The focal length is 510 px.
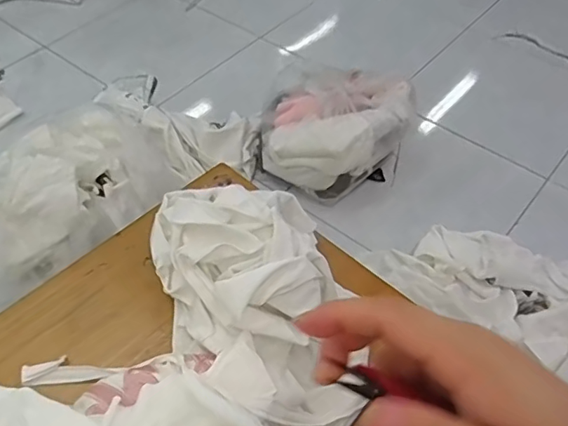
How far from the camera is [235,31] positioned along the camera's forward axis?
1.47m

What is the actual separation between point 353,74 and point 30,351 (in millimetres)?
804

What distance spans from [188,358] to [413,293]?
16.37 inches

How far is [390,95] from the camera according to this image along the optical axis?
103.5 centimetres

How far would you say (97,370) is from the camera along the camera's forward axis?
583mm

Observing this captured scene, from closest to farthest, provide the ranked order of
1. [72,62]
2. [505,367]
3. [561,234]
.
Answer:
1. [505,367]
2. [561,234]
3. [72,62]

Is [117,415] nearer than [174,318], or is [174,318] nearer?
[117,415]

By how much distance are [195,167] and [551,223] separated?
29.13 inches

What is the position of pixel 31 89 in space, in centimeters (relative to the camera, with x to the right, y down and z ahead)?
(-61.8, -29.8, 127.5)

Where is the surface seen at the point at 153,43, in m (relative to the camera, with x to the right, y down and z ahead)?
(-0.364, -0.463, 1.471)

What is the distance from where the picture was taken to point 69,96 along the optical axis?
1.26m

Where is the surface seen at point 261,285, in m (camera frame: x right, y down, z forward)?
(-0.025, 0.078, 0.535)

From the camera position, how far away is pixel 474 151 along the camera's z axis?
1159 millimetres

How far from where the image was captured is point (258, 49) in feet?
4.60

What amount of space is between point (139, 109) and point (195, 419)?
31.96 inches

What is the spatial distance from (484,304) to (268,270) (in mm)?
472

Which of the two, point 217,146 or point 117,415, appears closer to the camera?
point 117,415

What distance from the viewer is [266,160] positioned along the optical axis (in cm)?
107.3

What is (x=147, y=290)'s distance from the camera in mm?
657

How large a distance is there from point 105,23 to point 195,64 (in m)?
0.33

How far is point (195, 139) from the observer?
3.559 feet

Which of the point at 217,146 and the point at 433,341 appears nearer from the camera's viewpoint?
the point at 433,341

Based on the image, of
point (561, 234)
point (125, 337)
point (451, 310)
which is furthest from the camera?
point (561, 234)
